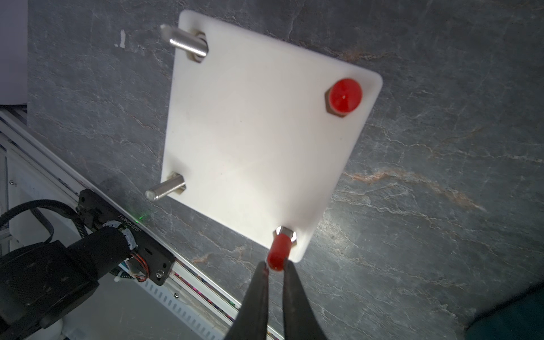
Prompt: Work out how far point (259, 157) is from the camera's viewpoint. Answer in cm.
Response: 10.7 cm

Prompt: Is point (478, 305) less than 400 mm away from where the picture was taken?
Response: yes

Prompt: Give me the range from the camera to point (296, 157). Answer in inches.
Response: 4.0 in

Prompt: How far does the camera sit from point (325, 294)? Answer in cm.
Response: 25.2 cm

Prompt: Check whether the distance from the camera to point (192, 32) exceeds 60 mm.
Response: yes

